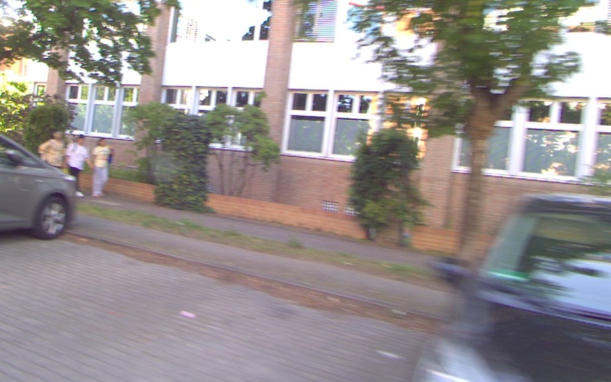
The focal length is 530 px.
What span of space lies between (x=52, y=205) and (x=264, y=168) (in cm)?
1102

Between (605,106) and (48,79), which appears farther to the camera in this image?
(48,79)

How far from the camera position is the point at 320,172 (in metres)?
17.6

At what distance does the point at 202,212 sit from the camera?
13.2 metres

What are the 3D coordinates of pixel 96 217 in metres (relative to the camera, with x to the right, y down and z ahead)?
(-4.03, 0.50, 9.84)

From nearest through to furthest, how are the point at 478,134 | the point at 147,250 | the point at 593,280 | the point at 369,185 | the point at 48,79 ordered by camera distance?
the point at 593,280, the point at 147,250, the point at 478,134, the point at 369,185, the point at 48,79

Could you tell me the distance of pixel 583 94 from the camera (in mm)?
15016

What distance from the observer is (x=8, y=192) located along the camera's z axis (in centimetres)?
646

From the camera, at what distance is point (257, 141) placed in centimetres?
1502

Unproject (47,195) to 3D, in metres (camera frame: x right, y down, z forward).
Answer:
(-3.66, 0.07, 7.12)

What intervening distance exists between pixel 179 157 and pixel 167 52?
8550mm

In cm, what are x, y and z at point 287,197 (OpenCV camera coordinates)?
(-63, 21, 1806)

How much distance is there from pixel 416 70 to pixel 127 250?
4555 mm

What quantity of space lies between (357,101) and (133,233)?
10660 mm

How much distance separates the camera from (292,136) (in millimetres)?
18422

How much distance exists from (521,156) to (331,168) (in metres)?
5.38

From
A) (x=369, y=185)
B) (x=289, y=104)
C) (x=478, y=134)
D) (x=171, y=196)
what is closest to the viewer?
(x=478, y=134)

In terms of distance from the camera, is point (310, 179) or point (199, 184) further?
point (310, 179)

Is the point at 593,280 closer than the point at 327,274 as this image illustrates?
Yes

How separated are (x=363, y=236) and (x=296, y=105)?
10.8 meters

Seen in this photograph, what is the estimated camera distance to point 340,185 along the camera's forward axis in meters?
17.4

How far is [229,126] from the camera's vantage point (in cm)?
1547

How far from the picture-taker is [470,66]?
6.89 m
